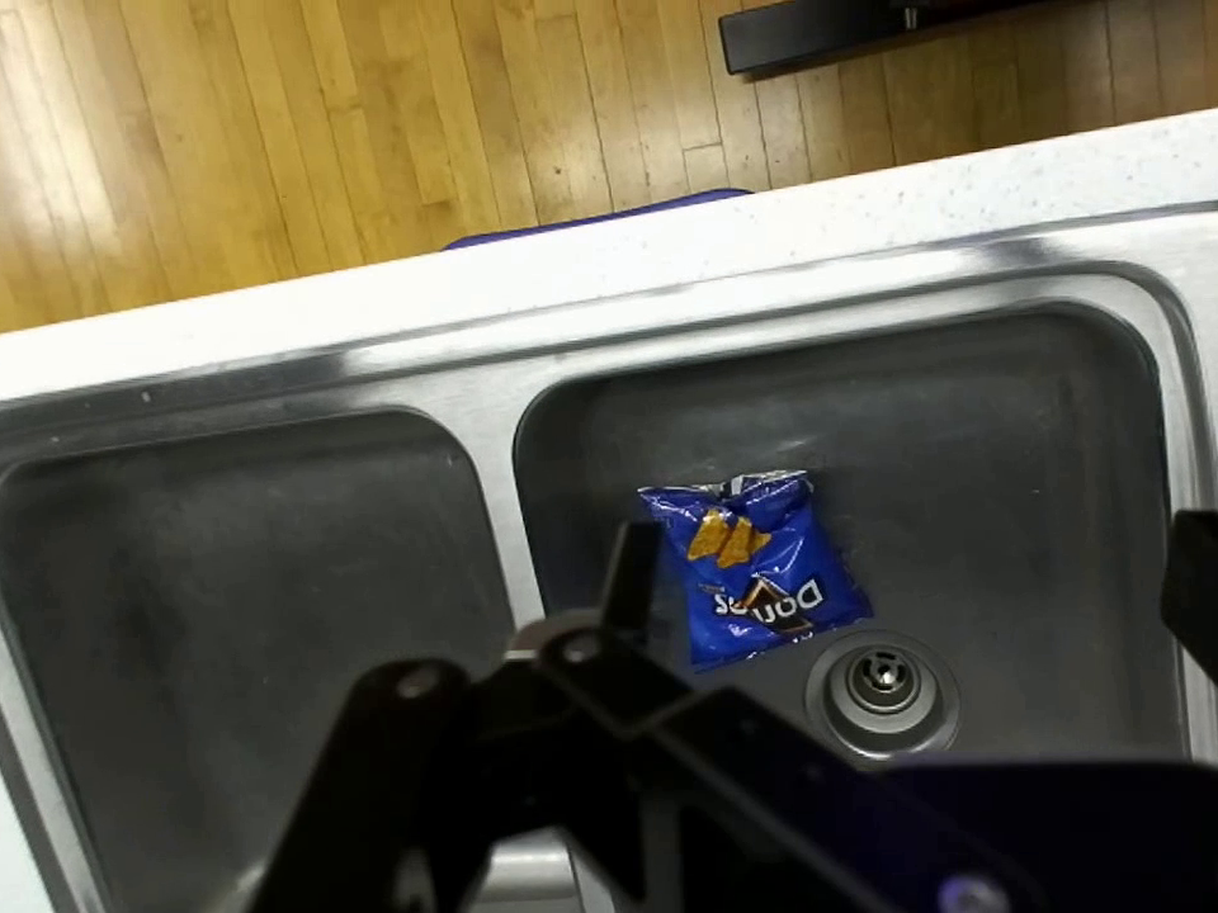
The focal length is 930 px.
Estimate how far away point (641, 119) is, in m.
1.32
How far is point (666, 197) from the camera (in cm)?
133.9
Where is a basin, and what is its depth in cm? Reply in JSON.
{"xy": [223, 530], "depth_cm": 72.6}
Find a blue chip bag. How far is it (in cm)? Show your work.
Location: (770, 591)
Edge pixels: (732, 479), (783, 643)
Apparent size = √((783 − 732)² + (643 − 479)²) = 172 px
True size ≈ 11.8 cm
Depth = focal length × true size ÷ apparent size = 930 × 11.8 ÷ 172 = 63.8 cm
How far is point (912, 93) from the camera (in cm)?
125.1
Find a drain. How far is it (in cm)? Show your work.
Location: (883, 699)
Edge pixels: (805, 694), (957, 694)
Apparent size = 957 − 805 = 152 px
True size ≈ 11.1 cm
Depth = focal length × true size ÷ apparent size = 930 × 11.1 ÷ 152 = 67.9 cm
